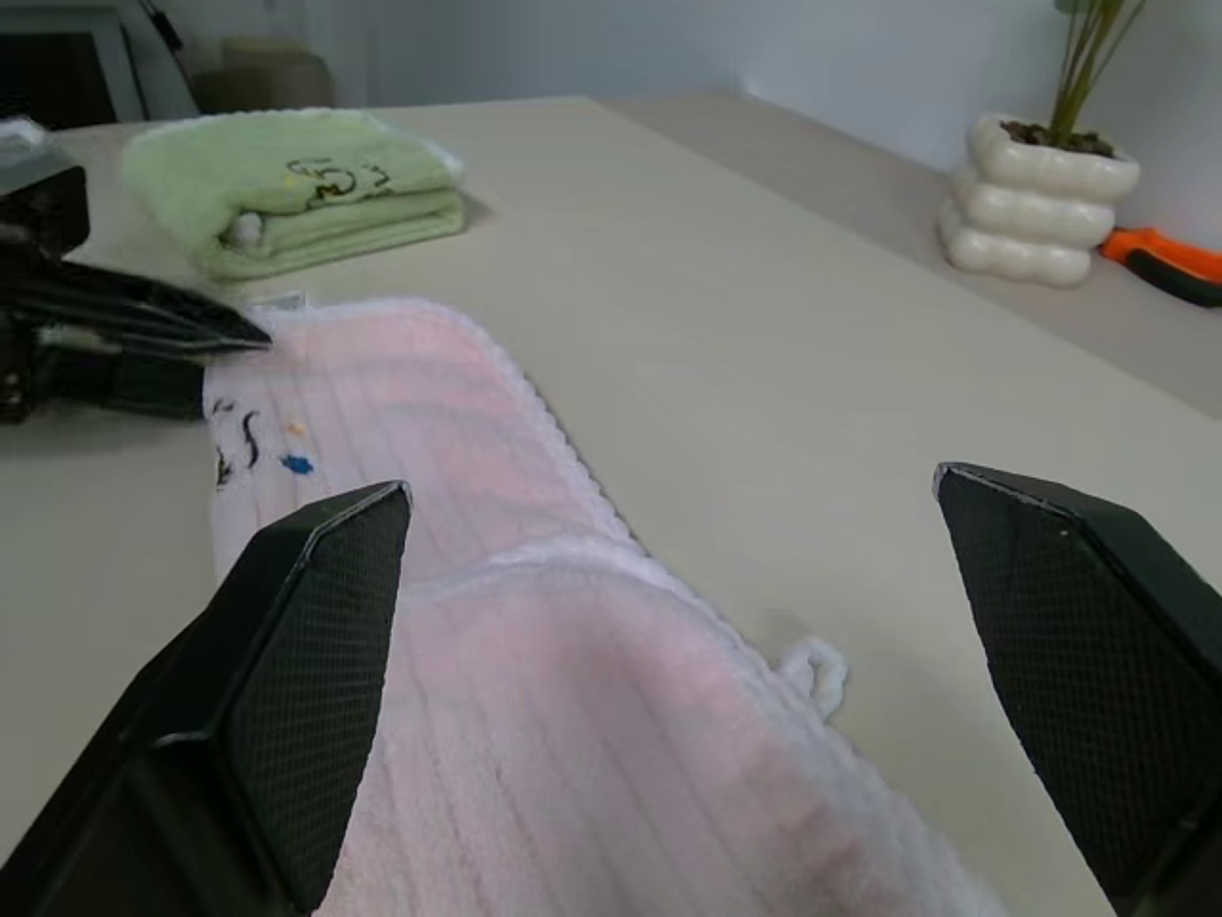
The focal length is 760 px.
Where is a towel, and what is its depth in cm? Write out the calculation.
Pixel: (260, 191)
Edges: (147, 206), (460, 171)
Span in pixels = √((460 − 147)² + (206 − 171)²) = 315 px
Real span ≈ 16.1 cm
Depth = focal length × real span / span in pixels = 760 × 16.1 / 315 = 38.8 cm
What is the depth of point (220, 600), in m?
0.066
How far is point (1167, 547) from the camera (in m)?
0.068
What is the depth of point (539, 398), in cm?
31.5
